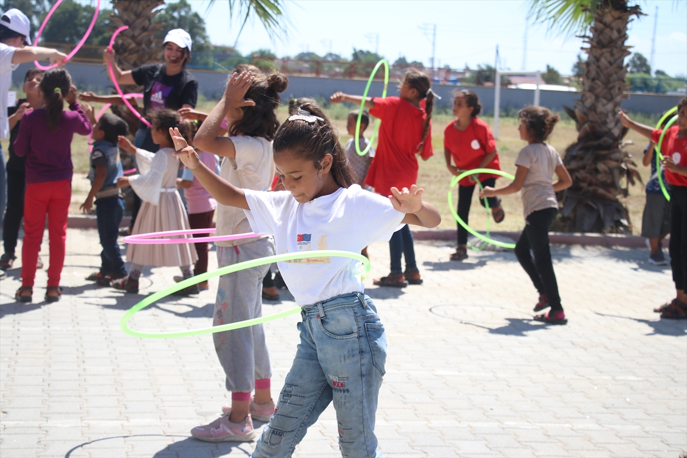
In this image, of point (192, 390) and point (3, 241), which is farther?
point (3, 241)

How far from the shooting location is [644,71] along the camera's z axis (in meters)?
77.2

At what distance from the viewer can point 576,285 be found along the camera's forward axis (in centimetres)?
818

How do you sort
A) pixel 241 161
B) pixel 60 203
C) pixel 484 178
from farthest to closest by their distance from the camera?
1. pixel 484 178
2. pixel 60 203
3. pixel 241 161

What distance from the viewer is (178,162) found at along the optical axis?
6.79 m

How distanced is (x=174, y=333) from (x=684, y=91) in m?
52.6

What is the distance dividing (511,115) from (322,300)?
3987 centimetres

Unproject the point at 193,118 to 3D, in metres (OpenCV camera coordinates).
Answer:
(-1.23, -0.90, 5.32)

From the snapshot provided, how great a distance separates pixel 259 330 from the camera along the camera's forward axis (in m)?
4.11

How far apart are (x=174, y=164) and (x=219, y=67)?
7.39 ft

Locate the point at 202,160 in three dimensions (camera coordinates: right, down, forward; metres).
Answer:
(-1.46, -0.71, 6.74)

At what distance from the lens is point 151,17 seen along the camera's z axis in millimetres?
10336

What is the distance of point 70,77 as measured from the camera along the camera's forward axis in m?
6.42

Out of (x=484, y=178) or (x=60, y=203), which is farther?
(x=484, y=178)

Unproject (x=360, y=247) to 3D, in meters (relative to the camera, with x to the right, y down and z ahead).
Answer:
(0.07, 0.08, 2.88)

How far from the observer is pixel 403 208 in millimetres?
2719

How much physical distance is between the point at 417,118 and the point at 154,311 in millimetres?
3680

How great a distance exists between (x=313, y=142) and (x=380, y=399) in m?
2.41

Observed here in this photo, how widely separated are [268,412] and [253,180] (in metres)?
1.49

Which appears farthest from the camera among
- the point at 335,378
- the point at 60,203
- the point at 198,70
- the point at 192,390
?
the point at 198,70

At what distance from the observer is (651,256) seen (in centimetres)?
936

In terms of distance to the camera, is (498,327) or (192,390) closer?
(192,390)

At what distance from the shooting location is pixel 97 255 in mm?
8586
